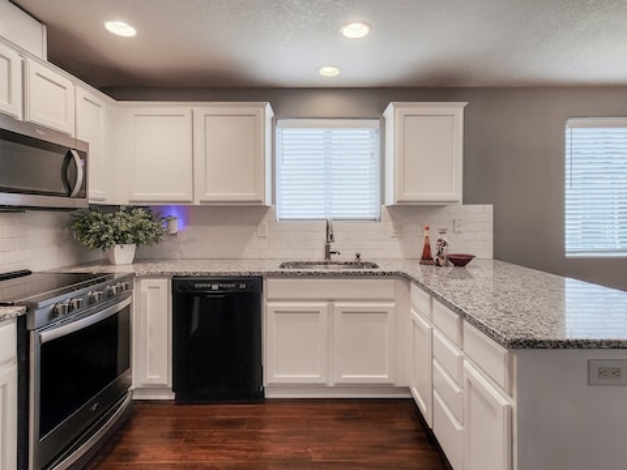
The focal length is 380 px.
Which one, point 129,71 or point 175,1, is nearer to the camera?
point 175,1

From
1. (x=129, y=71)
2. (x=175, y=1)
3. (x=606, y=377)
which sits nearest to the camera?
(x=606, y=377)

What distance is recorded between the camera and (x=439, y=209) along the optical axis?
327 centimetres

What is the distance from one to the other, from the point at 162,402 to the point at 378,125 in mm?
2696

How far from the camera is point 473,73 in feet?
9.78

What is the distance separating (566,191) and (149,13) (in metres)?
3.41

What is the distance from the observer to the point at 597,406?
1127 millimetres

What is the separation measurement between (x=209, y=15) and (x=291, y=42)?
1.77ft

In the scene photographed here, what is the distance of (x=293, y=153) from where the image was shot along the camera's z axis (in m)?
3.31

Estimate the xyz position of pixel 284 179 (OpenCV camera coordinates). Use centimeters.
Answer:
(-26, -48, 331)

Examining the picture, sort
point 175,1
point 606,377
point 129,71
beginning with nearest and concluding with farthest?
point 606,377 < point 175,1 < point 129,71

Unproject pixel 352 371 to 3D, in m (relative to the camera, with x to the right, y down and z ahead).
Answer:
(0.26, 0.92, 2.59)

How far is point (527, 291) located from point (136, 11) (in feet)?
8.07

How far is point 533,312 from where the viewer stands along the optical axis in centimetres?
141

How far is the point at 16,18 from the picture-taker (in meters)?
1.97

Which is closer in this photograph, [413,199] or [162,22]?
[162,22]

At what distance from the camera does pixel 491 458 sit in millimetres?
1285

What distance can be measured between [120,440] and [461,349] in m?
1.92

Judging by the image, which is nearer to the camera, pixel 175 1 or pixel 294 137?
pixel 175 1

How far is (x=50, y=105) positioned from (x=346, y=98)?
7.03 feet

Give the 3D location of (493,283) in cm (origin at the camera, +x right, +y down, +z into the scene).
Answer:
(94, 26, 204)

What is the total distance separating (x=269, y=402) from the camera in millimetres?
2576

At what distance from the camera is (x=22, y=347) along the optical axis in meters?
1.53
